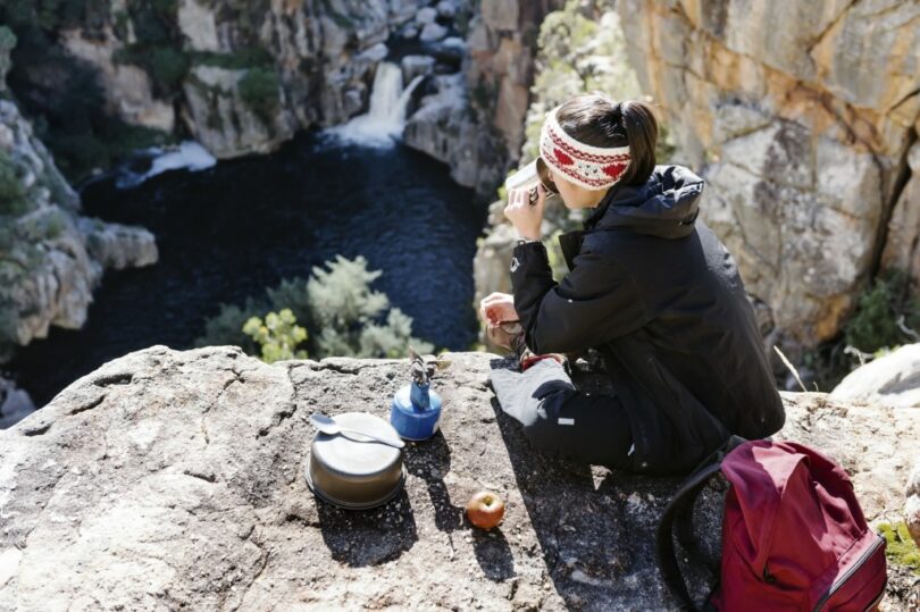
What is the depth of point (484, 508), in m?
3.758
